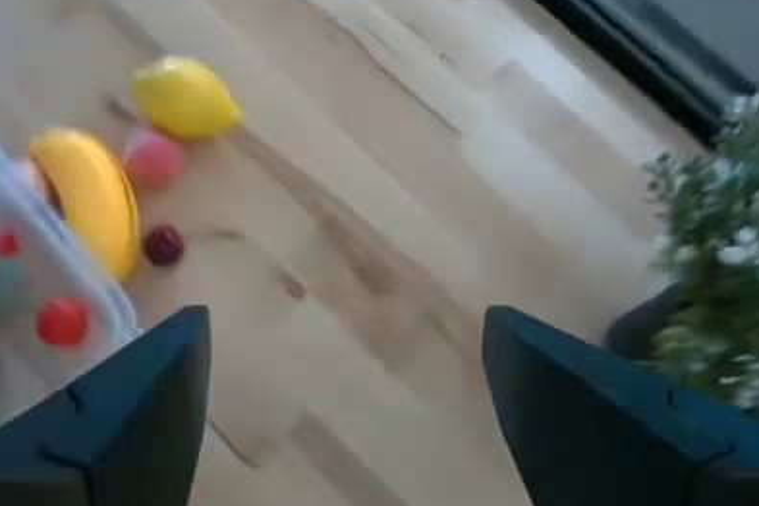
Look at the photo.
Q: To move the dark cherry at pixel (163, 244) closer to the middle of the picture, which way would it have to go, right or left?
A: right
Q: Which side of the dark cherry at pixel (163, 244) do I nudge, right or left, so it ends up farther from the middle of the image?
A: right
